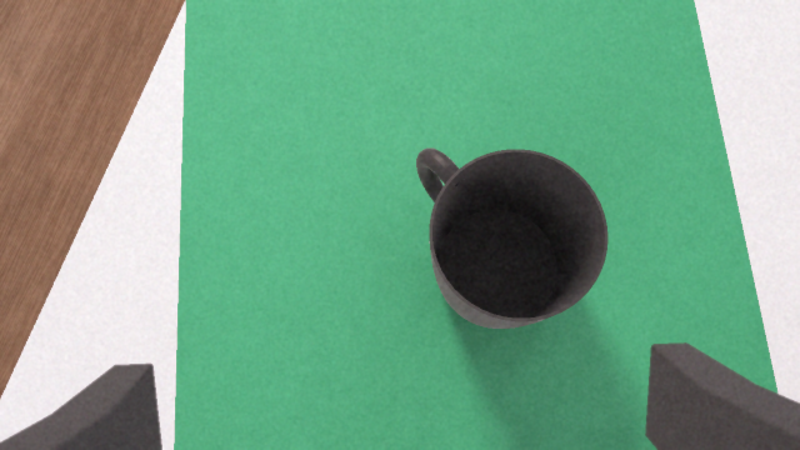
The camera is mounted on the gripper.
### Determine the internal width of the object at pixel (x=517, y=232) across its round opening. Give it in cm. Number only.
7.3

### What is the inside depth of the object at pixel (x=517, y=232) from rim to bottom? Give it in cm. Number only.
9.0

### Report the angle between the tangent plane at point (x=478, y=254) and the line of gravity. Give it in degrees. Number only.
90

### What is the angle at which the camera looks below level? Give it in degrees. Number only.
76

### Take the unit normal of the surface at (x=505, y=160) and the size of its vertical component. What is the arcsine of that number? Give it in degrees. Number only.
0

